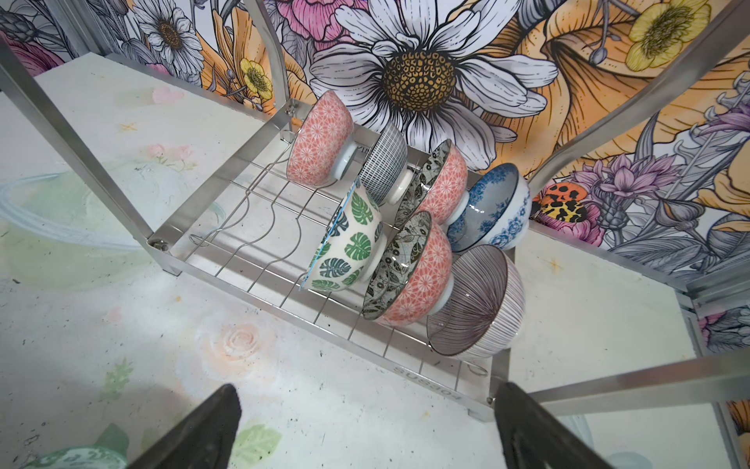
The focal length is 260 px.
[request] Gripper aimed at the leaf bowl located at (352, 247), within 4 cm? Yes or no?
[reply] Yes
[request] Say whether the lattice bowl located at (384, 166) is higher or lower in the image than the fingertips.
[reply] Higher
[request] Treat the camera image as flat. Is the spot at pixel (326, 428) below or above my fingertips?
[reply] Below
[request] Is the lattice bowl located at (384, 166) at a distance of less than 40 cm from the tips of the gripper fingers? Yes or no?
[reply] Yes
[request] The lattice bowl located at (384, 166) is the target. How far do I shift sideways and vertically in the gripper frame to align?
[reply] 2.2 cm right and 3.2 cm up
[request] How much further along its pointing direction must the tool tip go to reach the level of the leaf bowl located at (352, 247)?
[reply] 13.9 cm
